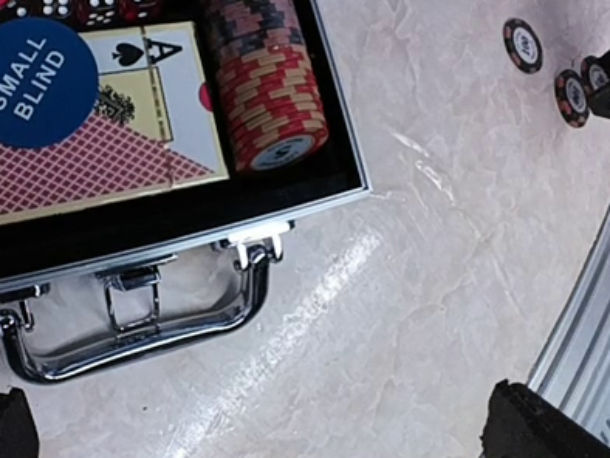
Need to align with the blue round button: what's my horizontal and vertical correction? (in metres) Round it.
Left 0.08 m, up 0.03 m.
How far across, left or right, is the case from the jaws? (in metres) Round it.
Left 0.05 m.
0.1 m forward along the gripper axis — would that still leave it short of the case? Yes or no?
No.
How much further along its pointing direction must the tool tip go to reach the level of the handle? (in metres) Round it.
0.09 m.
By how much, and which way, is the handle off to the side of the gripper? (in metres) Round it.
Left 0.04 m.
